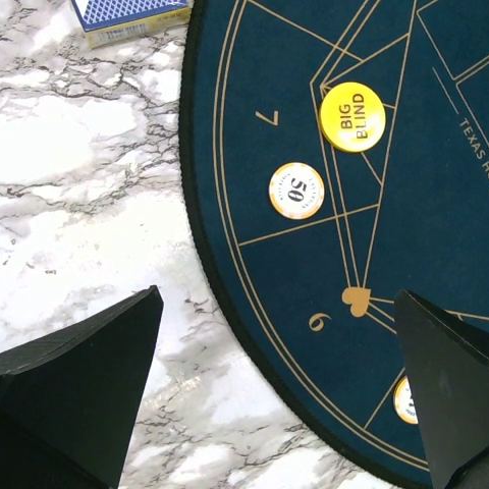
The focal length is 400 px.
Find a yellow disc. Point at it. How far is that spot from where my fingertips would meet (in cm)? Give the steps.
Where the fingertips would meet: at (276, 299), depth ≈ 14.9 cm
Yellow disc: at (354, 116), depth ≈ 29.1 cm
Forward = object depth − fingertip depth = 29.1 − 14.9 = 14.2 cm
Right of the fingertips ≈ 5.0 cm
Down from the fingertips ≈ -11.6 cm
Total distance = √(forward² + right² + down²) = √(14.2² + 5.0² + (-11.6)²) = 19.0 cm
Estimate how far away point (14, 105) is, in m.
0.246
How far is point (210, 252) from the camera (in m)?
0.273
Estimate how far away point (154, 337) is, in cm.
14.3
